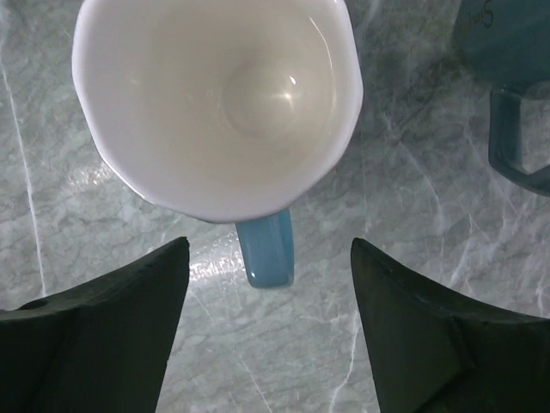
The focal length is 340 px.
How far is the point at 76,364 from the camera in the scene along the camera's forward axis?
6.9cm

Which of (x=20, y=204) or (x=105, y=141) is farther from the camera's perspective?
(x=20, y=204)

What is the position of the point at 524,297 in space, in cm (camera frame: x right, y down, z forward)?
(16.2, 6.2, 22.3)

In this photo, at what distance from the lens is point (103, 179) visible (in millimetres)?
222

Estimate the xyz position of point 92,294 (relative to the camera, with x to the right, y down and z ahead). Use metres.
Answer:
(-0.048, 0.023, 0.085)

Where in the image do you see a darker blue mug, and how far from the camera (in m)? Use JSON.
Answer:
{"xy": [507, 52], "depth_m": 0.135}

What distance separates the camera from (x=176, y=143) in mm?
116

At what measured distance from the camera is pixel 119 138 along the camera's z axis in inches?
4.03

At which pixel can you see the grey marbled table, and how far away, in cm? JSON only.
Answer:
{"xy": [404, 198], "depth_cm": 21.2}

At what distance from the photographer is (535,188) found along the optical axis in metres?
0.120

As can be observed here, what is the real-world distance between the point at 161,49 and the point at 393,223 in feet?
0.546

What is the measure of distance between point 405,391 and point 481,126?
0.171m

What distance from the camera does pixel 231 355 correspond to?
9.82 inches

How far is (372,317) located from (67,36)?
230mm

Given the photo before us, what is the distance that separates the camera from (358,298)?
137 millimetres

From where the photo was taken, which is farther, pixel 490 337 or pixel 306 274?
pixel 306 274

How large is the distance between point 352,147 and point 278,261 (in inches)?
4.24

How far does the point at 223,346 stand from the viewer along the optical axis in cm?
24.8

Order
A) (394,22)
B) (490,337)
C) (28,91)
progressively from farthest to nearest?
1. (28,91)
2. (394,22)
3. (490,337)
